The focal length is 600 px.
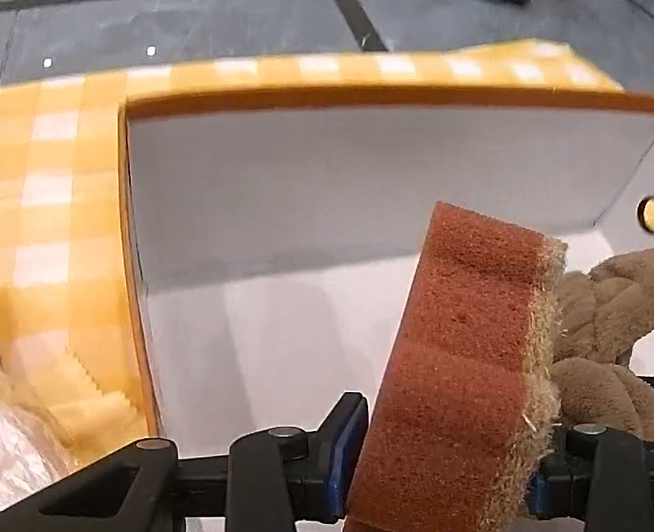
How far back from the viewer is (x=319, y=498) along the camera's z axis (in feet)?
0.30

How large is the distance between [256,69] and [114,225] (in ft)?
0.49

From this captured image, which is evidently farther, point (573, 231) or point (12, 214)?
point (573, 231)

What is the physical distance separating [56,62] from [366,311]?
3.237 feet

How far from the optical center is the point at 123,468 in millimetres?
89

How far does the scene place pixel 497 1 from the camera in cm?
141.9

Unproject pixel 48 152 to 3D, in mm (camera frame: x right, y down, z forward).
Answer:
(-161, -62, 311)

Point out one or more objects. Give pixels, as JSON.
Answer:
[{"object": "orange sponge", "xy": [459, 361]}]

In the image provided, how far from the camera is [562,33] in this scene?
136.7 centimetres

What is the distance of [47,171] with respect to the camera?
0.997 feet

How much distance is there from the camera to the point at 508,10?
4.562ft

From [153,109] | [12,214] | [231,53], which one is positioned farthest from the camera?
[231,53]

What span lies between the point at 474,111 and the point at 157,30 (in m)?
1.04

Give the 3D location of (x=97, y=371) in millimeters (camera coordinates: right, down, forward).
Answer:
(-99, 44, 241)

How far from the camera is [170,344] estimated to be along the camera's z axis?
0.821 feet

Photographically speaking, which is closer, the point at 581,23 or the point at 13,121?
the point at 13,121

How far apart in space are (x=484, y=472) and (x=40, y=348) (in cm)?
21.2

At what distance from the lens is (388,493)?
0.10m
